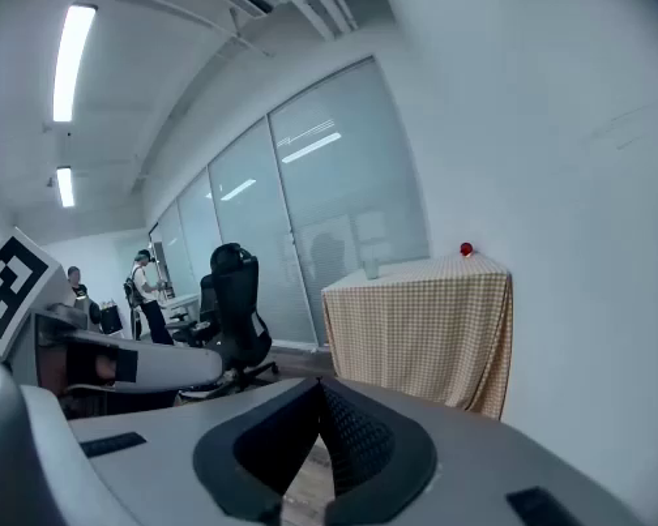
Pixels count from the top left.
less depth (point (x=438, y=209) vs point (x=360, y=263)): point (x=438, y=209)
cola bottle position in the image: not in this picture
